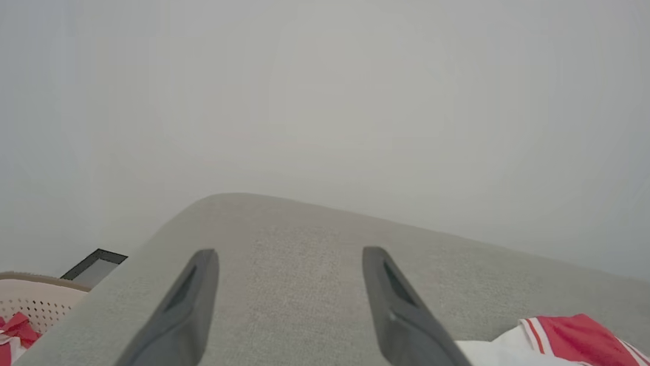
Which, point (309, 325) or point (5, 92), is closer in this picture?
point (309, 325)

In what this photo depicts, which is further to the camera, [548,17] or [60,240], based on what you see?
[60,240]

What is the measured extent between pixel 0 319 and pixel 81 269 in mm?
261

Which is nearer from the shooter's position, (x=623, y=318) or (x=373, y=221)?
(x=623, y=318)

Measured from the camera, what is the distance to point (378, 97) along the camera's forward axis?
0.58 metres

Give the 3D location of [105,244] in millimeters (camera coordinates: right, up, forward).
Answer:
(-540, -151, 846)

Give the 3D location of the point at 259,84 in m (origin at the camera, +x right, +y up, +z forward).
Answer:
(-0.109, 0.163, 0.606)

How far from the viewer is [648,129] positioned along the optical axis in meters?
0.56

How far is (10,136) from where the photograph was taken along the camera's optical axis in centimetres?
56.9

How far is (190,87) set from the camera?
0.63m

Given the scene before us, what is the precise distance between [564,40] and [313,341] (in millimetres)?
514

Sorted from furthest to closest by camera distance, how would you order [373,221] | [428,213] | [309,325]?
[428,213]
[373,221]
[309,325]

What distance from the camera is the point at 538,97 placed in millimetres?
552

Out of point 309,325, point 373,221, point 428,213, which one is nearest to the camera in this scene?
point 309,325

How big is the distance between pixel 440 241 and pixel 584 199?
31.0 centimetres

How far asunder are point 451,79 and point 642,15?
24.4 cm

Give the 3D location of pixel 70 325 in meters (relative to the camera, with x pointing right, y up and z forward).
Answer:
(-0.218, -0.122, 0.287)

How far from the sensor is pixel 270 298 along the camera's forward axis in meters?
0.33

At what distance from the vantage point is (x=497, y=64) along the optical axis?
1.768 feet

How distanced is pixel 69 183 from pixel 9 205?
0.13m

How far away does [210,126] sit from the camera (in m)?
0.66

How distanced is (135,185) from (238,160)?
0.857ft

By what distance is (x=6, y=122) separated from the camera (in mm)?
556
